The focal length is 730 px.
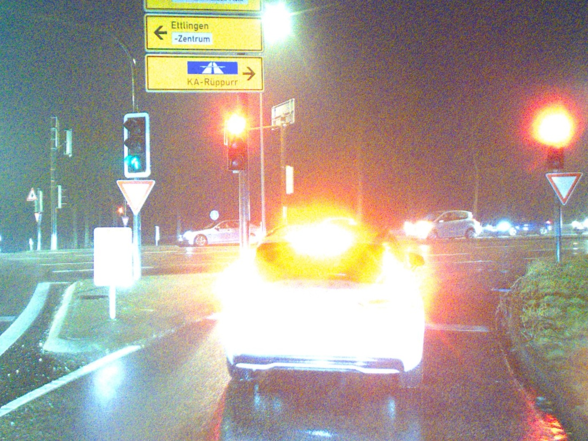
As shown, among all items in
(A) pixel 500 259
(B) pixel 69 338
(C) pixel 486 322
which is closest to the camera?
(B) pixel 69 338

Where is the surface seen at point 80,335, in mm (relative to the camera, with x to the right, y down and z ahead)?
(-2608, 1335, 8909)

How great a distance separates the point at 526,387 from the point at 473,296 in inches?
287

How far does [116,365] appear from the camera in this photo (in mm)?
7603

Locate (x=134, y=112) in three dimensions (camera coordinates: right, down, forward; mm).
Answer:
(-3427, -2207, 15655)

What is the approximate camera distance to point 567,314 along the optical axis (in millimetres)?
9914

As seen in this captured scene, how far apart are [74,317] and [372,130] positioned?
4332cm

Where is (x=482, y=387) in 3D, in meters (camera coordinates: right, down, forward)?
(1.74, 1.47, 6.70)

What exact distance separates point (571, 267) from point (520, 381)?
1057 centimetres

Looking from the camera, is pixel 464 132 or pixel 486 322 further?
pixel 464 132

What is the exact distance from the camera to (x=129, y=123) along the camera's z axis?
1568cm

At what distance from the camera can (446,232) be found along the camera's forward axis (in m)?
38.8

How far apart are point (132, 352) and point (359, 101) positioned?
44.1 meters

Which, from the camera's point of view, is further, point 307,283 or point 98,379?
point 98,379

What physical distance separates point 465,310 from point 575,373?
17.7ft

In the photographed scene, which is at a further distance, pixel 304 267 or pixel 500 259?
pixel 500 259

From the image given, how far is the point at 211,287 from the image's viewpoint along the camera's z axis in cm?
1446

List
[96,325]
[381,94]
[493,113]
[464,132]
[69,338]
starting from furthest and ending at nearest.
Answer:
[493,113], [464,132], [381,94], [96,325], [69,338]

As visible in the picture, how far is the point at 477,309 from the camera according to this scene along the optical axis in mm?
12042

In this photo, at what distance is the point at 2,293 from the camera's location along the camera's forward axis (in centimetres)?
1498

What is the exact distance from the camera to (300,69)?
15.7 metres

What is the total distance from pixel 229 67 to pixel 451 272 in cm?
747

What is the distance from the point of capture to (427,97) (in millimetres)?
66097
